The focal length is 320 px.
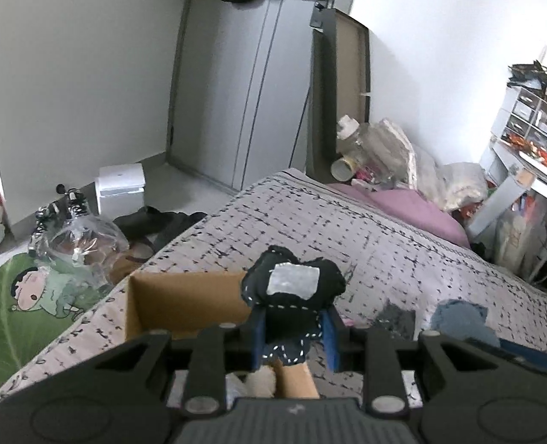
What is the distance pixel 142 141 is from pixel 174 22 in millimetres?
605

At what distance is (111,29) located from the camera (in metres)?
0.970

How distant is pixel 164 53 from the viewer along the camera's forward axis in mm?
1291

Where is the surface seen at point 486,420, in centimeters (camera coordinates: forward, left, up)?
(4.3, -4.2, -3.9)

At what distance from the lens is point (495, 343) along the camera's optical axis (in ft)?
0.530

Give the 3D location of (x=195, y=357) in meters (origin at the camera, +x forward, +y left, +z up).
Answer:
(0.079, 0.021, -0.036)

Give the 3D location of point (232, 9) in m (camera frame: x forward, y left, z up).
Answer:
(1.136, 0.191, 0.911)

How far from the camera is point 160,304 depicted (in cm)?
32.1

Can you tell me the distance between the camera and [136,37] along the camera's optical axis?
3.599ft

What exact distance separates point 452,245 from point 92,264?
1052 millimetres

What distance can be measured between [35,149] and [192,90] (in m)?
0.783

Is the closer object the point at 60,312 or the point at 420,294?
the point at 420,294

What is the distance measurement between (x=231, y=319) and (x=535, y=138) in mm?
960

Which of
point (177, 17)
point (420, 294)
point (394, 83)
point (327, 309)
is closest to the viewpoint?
point (327, 309)

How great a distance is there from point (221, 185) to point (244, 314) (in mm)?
1243

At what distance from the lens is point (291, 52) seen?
111.6 centimetres

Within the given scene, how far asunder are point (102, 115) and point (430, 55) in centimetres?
128.7

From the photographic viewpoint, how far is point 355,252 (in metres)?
0.539

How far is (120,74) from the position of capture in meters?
1.137

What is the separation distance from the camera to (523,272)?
2.646ft

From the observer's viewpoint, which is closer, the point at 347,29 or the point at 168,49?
the point at 347,29

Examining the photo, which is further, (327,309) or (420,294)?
(420,294)

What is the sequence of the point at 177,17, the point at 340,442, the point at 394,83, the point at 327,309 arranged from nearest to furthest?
1. the point at 340,442
2. the point at 327,309
3. the point at 394,83
4. the point at 177,17
